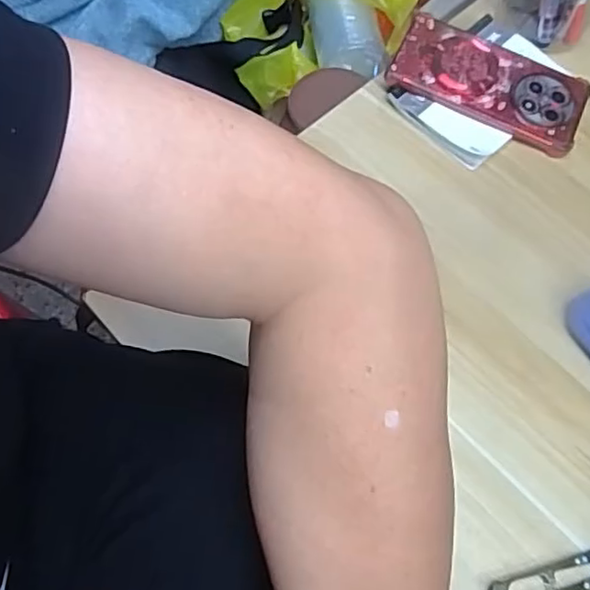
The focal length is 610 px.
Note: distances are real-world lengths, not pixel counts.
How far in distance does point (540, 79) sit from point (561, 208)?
0.12 meters

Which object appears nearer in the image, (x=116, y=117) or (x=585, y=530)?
(x=116, y=117)

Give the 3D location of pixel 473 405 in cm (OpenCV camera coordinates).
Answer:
(12.4, 7.7, 44.7)

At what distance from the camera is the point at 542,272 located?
492 millimetres

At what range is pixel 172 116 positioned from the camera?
0.19m

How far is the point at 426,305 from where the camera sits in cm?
23.4

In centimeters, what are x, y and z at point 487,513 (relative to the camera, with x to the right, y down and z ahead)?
(12.5, 14.3, 42.1)

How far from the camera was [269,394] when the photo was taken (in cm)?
23.2

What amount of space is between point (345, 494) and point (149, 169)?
13.2cm

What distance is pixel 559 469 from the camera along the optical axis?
43.5 centimetres

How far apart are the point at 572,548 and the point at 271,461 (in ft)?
0.91

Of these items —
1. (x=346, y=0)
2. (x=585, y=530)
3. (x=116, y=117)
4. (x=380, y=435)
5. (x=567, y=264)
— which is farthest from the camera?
(x=346, y=0)

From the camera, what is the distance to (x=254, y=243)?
204 millimetres

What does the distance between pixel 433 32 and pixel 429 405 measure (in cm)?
42.4

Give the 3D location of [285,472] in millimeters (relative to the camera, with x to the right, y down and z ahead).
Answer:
(-4, 66, 231)

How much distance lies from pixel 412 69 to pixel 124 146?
41.5 cm

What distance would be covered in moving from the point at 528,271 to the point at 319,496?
1.079ft

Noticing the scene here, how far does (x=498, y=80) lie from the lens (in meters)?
0.53

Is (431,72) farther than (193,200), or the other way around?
(431,72)

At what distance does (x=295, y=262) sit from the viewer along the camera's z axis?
8.31 inches

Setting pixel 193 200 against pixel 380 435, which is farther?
pixel 380 435

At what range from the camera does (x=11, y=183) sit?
17.5cm

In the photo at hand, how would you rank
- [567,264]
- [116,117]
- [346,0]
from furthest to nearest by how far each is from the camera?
[346,0], [567,264], [116,117]
